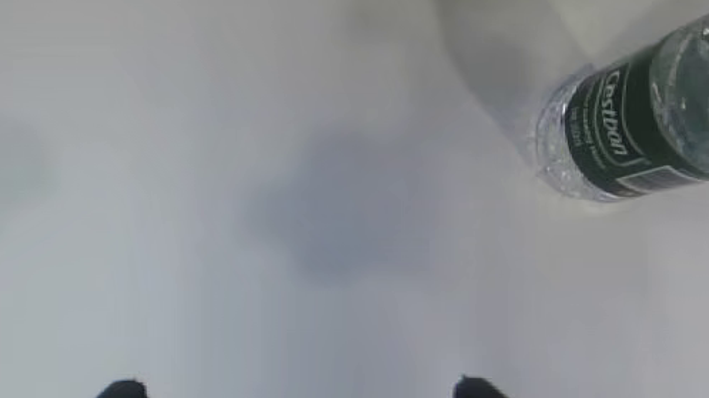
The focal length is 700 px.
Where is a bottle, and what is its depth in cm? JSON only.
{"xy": [649, 124], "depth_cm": 25.4}
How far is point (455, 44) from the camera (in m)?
0.320
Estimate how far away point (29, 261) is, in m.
0.275
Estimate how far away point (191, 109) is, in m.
0.292
